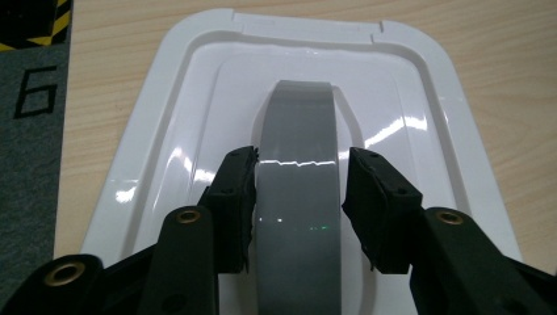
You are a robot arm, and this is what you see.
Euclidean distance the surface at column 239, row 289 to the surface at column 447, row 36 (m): 0.205
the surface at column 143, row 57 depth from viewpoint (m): 0.171
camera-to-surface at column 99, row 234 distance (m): 0.120
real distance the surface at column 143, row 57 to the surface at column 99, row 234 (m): 0.107
